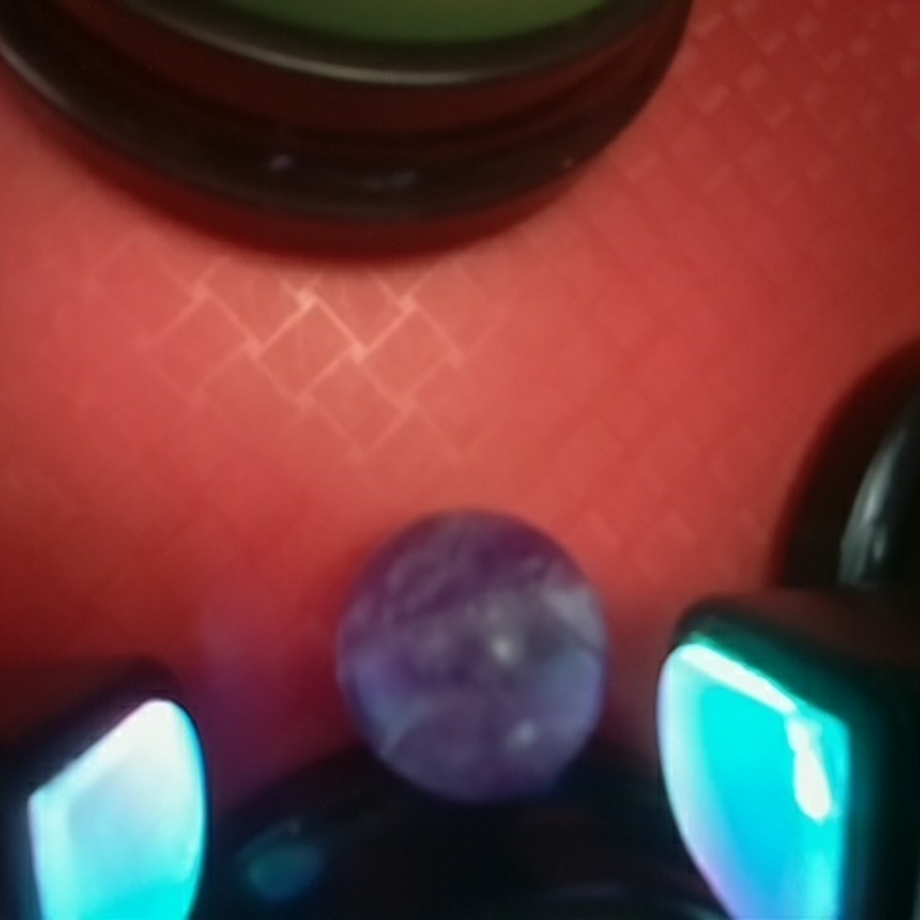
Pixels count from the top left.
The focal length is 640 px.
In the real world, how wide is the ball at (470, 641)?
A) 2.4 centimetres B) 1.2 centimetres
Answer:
A
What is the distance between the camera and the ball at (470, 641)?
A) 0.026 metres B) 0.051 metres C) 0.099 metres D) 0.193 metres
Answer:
B
